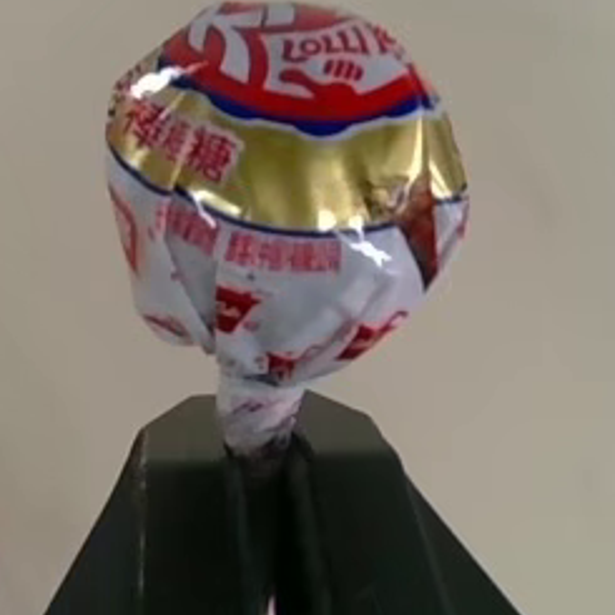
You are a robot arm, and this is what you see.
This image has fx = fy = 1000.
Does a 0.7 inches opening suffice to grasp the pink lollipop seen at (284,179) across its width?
no

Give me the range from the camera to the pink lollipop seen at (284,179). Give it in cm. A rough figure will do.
approx. 7 centimeters

